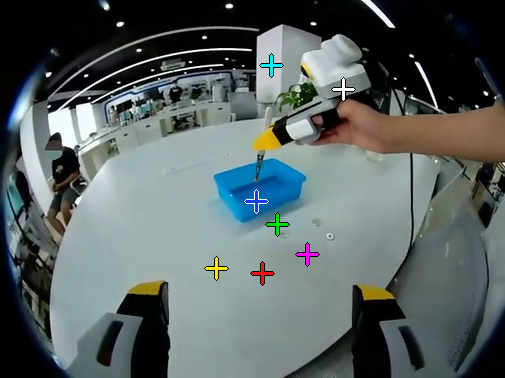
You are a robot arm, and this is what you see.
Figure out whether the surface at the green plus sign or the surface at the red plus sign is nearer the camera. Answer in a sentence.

The surface at the red plus sign is closer.

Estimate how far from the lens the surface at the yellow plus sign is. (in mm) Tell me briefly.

Approximately 241 mm.

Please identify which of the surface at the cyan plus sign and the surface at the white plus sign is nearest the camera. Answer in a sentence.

The surface at the white plus sign is closer.

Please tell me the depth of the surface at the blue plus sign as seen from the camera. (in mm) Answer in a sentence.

The surface at the blue plus sign sits about 307 mm away.

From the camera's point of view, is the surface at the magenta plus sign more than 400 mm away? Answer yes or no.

no

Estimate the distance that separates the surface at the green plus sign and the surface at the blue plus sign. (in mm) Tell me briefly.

Roughly 59 mm.

